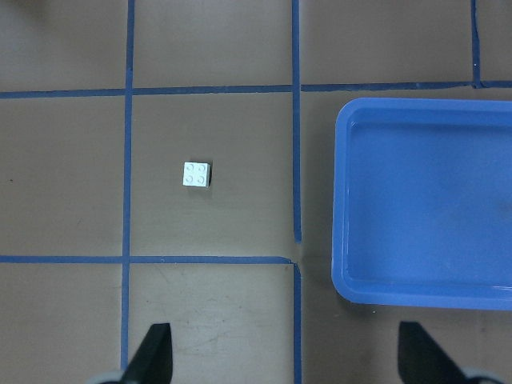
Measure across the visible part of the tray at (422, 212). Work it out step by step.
True size ~ 26.4 cm
Opposite edges: (421, 306), (425, 99)
Size in the image = sqrt((425 - 421)**2 + (306 - 99)**2) = 207 px
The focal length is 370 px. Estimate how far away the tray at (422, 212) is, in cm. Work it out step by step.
Distance from the camera = focal length * true size / size in the image = 370 * 26.4 / 207 = 47.2 cm
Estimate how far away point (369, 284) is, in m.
0.497
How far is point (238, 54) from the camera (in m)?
0.533
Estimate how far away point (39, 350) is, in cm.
53.0
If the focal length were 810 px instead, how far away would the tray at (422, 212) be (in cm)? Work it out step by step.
Distance from the camera = focal length * true size / size in the image = 810 * 26.4 / 207 = 103.3 cm
